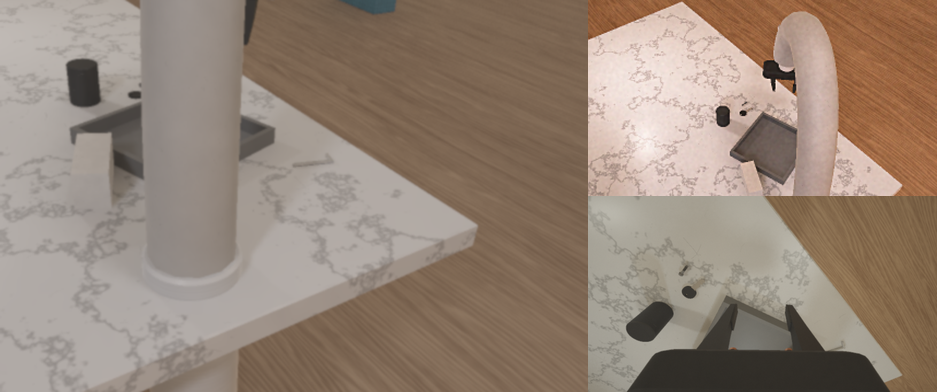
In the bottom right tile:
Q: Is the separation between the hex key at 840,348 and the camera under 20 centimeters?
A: No
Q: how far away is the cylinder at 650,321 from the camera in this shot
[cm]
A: Approx. 22.1 centimeters
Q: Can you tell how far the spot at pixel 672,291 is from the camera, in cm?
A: Approx. 25.0 centimeters
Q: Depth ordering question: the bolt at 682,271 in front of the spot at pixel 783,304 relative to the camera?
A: Yes
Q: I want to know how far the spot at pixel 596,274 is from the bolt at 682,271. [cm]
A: Approx. 13.9 centimeters
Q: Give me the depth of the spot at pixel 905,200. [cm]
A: Approx. 72.4 centimeters
